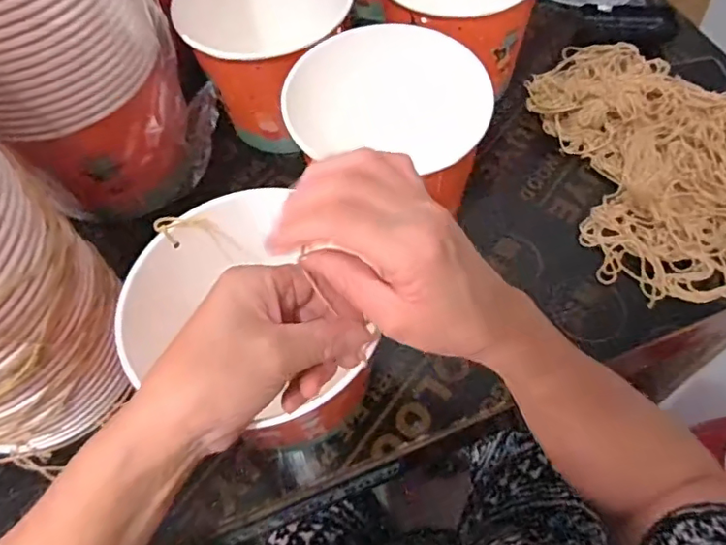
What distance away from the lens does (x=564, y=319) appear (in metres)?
0.462

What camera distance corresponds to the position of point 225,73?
484 mm

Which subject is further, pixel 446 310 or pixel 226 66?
pixel 226 66

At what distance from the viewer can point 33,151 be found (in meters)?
0.444

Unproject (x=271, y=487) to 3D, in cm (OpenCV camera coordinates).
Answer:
(-6.8, 16.2, 41.6)

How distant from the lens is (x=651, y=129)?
0.515 m

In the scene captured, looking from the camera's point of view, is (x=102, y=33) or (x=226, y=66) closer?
(x=102, y=33)

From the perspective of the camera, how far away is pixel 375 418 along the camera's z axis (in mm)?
431

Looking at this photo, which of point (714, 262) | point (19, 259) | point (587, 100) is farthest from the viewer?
point (587, 100)

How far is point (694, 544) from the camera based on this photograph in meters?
0.295

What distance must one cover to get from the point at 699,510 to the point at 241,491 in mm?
307

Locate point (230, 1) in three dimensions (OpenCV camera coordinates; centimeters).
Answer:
(-13.4, -27.7, 56.1)

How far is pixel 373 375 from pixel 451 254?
0.724 feet

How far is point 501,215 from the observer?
0.510 meters

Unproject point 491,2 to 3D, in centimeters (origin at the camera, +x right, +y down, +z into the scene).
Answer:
(11.7, -24.4, 48.5)

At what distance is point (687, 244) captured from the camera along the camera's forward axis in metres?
0.470

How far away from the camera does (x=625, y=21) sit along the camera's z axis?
0.628 m

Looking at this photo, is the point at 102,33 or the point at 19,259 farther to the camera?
the point at 102,33

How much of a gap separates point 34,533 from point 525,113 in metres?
0.535

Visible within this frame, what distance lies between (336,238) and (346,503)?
0.532m

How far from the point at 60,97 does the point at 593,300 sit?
444mm

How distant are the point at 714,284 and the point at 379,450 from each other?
0.329 m

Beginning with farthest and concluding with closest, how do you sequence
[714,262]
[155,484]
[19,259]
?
1. [714,262]
2. [19,259]
3. [155,484]
